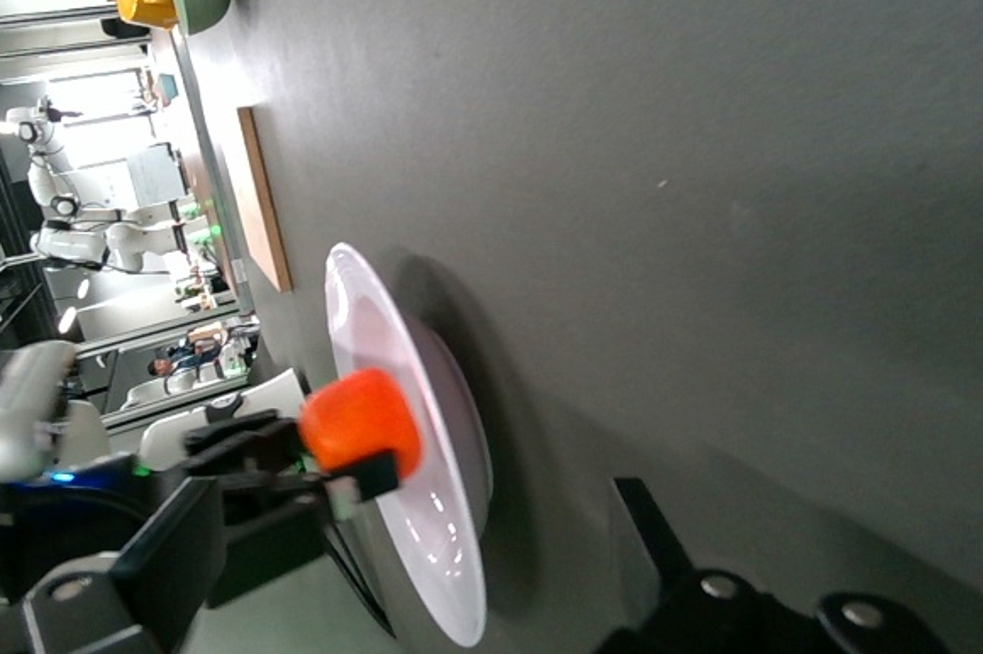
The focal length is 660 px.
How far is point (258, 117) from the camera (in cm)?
73.6
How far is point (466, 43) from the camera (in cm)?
23.5
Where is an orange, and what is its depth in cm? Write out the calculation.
Pixel: (360, 424)
Edge pixels: (315, 456), (411, 408)
Span in pixels = √((411 - 315)² + (456 - 408)²) = 107 px
Physical span ≈ 5.7 cm
Depth = focal length × physical span / span in pixels = 660 × 5.7 / 107 = 35.2 cm
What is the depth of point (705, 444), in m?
0.169
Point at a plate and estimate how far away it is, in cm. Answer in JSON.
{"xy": [449, 571], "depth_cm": 34.6}
